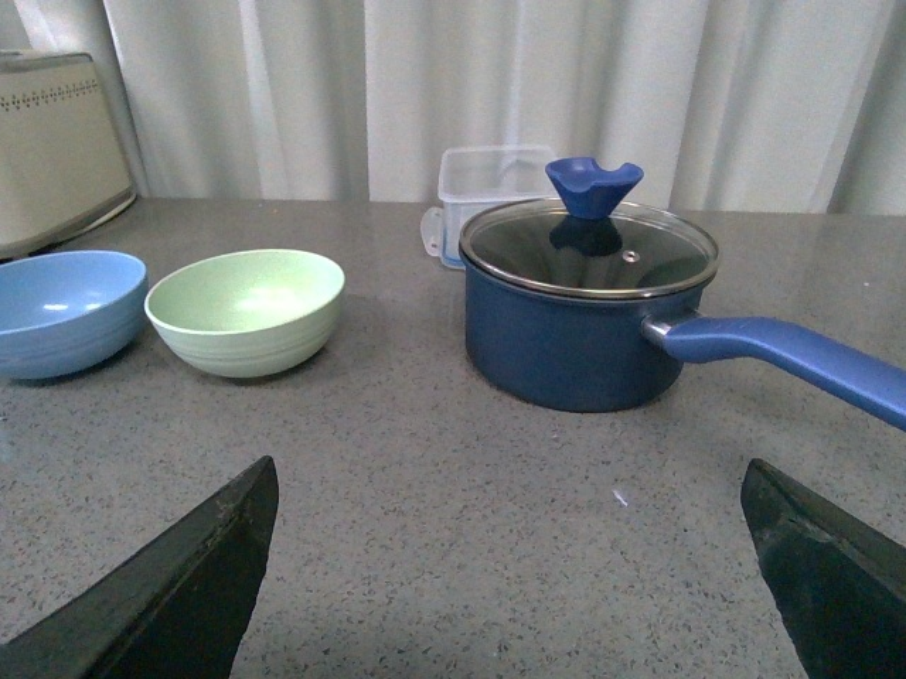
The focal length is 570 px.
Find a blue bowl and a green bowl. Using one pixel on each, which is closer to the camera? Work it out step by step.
Blue bowl: at (67, 338), depth ≈ 35.6 cm
Green bowl: at (252, 311), depth ≈ 44.1 cm
Compare the depths: 35.6 < 44.1
Closer: blue bowl
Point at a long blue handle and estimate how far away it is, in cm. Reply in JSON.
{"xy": [847, 374], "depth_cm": 22.8}
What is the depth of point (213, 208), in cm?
72.5
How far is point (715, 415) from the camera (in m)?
0.350
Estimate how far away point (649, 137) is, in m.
0.664
